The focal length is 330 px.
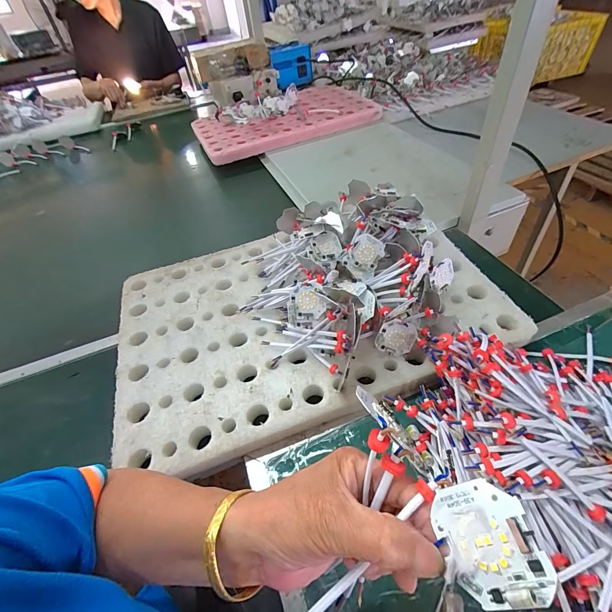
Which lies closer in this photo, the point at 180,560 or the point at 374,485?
the point at 374,485

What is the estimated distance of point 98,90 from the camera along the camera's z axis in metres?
1.534

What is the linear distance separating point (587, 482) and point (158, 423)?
1.447ft

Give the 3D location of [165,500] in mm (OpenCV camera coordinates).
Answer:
(-103, 142, 242)

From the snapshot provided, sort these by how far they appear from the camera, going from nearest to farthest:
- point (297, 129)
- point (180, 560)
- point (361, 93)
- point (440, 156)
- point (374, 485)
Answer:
point (374, 485) < point (180, 560) < point (440, 156) < point (297, 129) < point (361, 93)

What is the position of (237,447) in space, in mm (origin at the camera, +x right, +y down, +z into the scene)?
(-77, 160, 373)

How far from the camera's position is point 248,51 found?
1208 mm

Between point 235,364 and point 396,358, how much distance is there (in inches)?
8.39

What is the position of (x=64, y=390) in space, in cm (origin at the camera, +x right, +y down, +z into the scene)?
(-35.8, 12.5, 49.0)

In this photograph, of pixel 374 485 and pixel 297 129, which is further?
pixel 297 129

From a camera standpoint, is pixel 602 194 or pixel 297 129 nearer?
pixel 297 129

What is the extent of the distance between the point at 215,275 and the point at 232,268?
31 millimetres

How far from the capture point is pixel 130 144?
131.5cm

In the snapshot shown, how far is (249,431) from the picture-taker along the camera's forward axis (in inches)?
15.10

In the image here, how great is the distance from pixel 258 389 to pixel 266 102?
1009mm

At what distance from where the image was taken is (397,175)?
2.611 ft

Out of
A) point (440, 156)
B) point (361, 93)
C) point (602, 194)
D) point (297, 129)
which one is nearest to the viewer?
point (440, 156)

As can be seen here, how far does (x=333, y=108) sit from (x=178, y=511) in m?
1.117

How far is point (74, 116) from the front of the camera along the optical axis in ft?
4.687

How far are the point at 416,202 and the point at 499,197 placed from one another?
0.842 feet

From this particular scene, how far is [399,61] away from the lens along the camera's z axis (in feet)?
4.609

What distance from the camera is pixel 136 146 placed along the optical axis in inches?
52.04

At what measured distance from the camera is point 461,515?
6.40 inches
